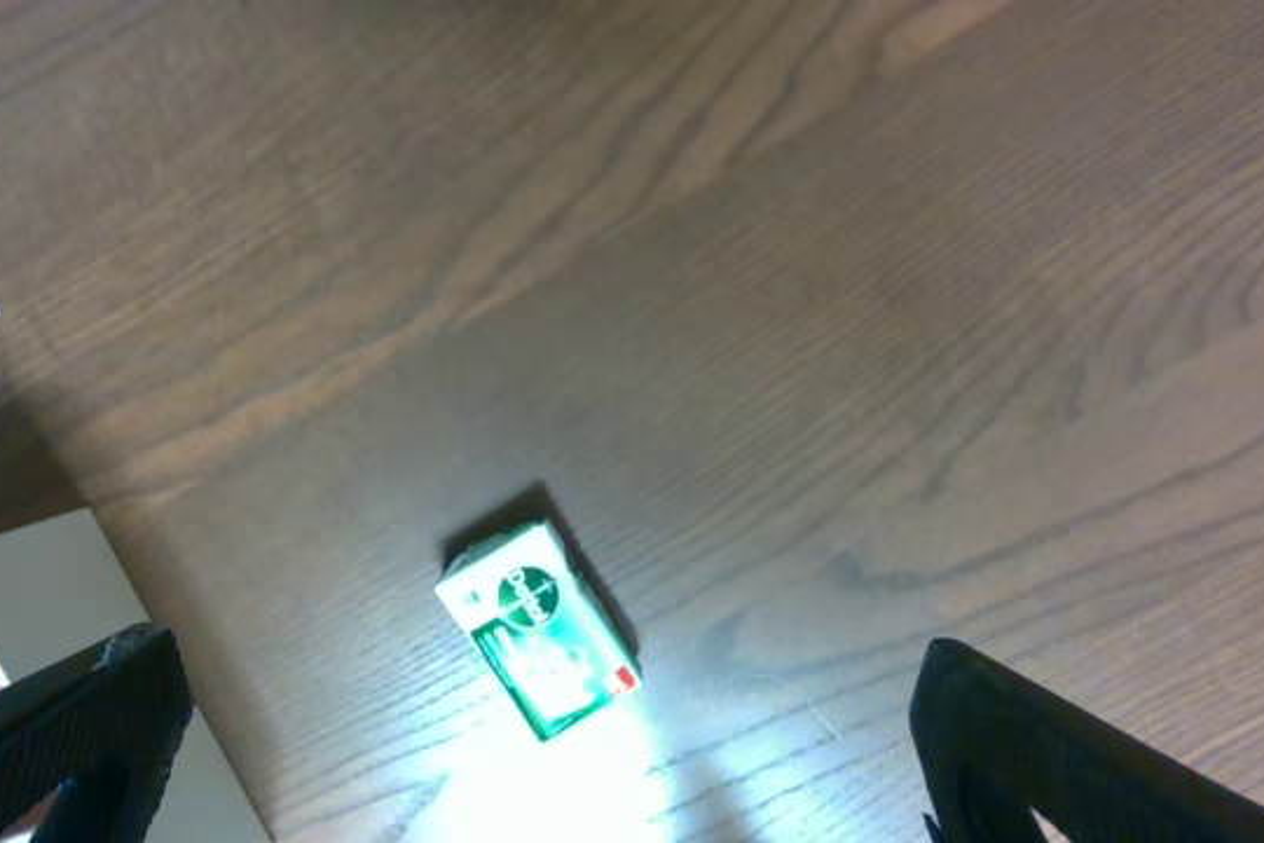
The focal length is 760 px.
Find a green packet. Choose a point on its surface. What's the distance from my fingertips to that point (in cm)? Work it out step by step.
Where the fingertips would meet: at (537, 697), depth ≈ 9.5 cm
Green packet: at (523, 600), depth ≈ 32.7 cm
Forward = object depth − fingertip depth = 32.7 − 9.5 = 23.2 cm
Right of the fingertips ≈ -0.6 cm
Down from the fingertips ≈ 4.4 cm
Straight-line distance = √(forward² + right² + down²) = √(23.2² + (-0.6)² + 4.4²) = 23.6 cm
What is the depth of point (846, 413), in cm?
34.8
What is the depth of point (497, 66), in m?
0.34
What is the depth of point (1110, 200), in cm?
34.0
